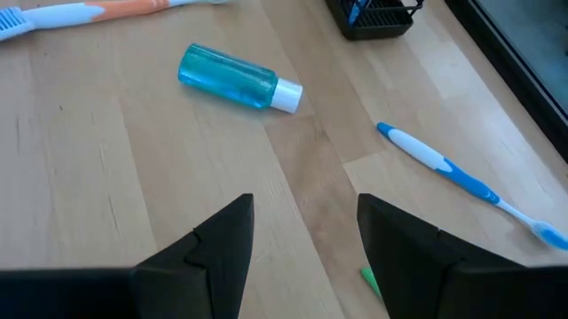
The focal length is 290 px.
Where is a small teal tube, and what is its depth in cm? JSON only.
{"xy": [216, 72], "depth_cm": 20.9}
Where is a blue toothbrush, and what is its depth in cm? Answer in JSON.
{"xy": [413, 146], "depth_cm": 23.9}
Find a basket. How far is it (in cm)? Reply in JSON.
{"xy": [383, 21], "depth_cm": 28.2}
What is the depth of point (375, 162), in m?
0.232
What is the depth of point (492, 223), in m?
0.236
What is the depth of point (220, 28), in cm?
24.9
